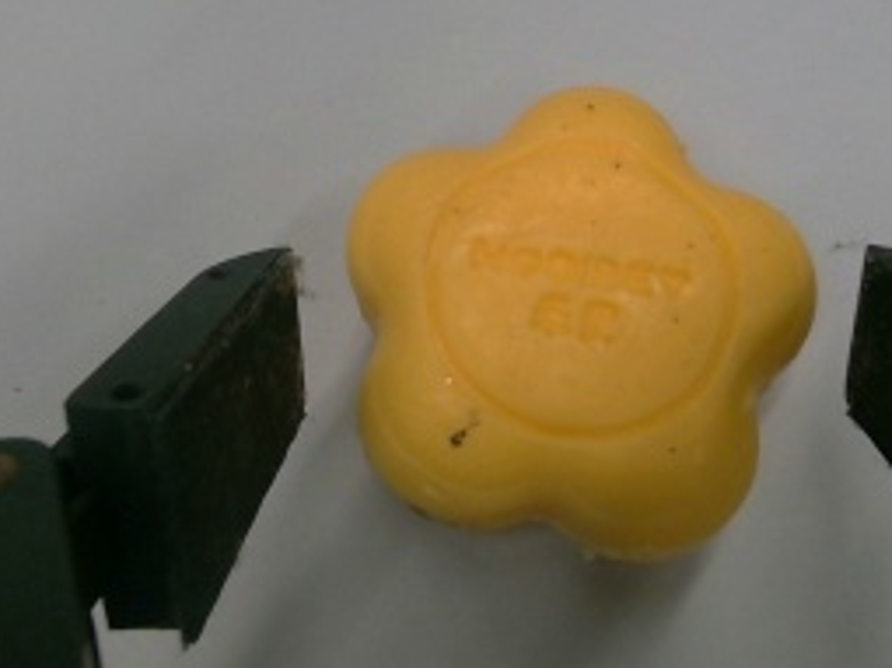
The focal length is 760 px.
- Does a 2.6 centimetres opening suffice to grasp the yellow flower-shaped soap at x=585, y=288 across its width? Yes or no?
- No
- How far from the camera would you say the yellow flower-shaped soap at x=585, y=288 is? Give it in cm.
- Looks like 9.5 centimetres.
